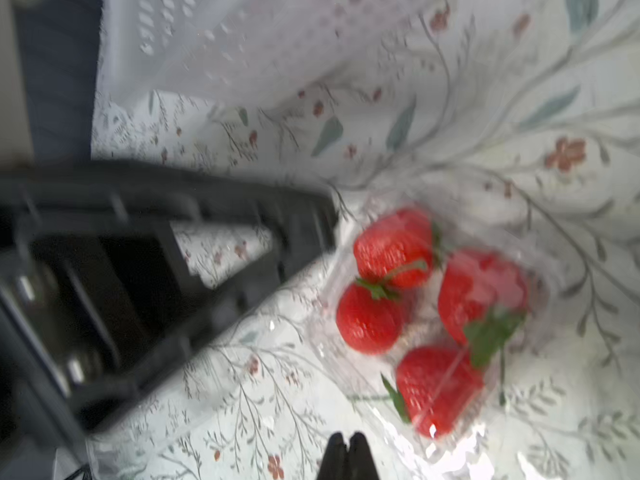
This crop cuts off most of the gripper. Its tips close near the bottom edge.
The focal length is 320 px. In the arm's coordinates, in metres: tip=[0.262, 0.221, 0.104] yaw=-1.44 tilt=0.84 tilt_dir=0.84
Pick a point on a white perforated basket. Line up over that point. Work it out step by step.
White perforated basket: pixel (226, 44)
Where the gripper would land: (434, 406)
Error right in the image ≈ -0.089 m
Error up in the image ≈ 0.170 m
Image right, in the arm's axes = (cos(yaw), sin(yaw)) = (cos(-1.44), sin(-1.44)) = (0.130, -0.991)
Image up, in the arm's axes = (-sin(yaw), cos(yaw)) = (0.991, 0.130)
Move = error right × image right + error up × image up = -0.089 × (0.130, -0.991) + 0.170 × (0.991, 0.130) = (0.157, 0.110) m
Target = tip + move = (0.262, 0.221) + (0.157, 0.110) = (0.419, 0.331) m
Distance to move = √(0.157² + 0.110²) = 0.192 m
Already lined up (within 0.02 m)? 0.192 ≥ 0.02, so no
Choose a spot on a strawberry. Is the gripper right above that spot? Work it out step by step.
Strawberry: pixel (392, 244)
Where the gripper would land: (434, 406)
Error right in the image ≈ -0.020 m
Error up in the image ≈ 0.070 m
Image right, in the arm's axes = (cos(yaw), sin(yaw)) = (cos(-1.44), sin(-1.44)) = (0.130, -0.991)
Image up, in the arm's axes = (-sin(yaw), cos(yaw)) = (0.991, 0.130)
Move = error right × image right + error up × image up = -0.020 × (0.130, -0.991) + 0.070 × (0.991, 0.130) = (0.067, 0.029) m
Target = tip + move = (0.262, 0.221) + (0.067, 0.029) = (0.329, 0.250) m
Distance to move = √(0.067² + 0.029²) = 0.073 m
Lined up (within 0.02 m)? 0.073 ≥ 0.02, so no
